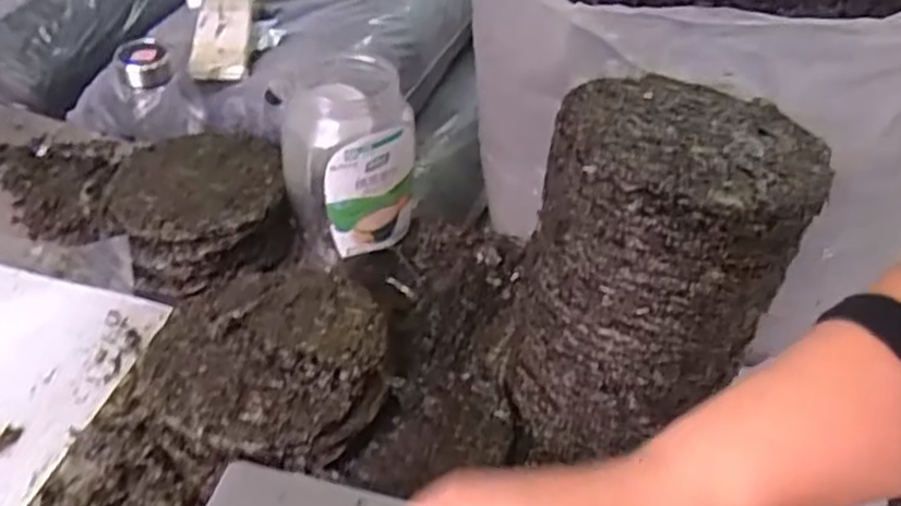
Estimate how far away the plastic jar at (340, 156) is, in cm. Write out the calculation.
Edges: (341, 54), (355, 255)
Physical span: about 23.0 cm
Span in pixels = sqrt((355 - 341)^2 + (255 - 54)^2) = 201 px
Focal length: about 770 px
Depth = focal length * physical span / span in pixels = 770 * 23.0 / 201 = 88.1 cm
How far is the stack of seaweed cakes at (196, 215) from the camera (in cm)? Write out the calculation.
Edges: (107, 204), (284, 204)
Physical span: about 20.8 cm
Span in pixels = 284 - 107 = 177 px
Depth = focal length * physical span / span in pixels = 770 * 20.8 / 177 = 90.5 cm
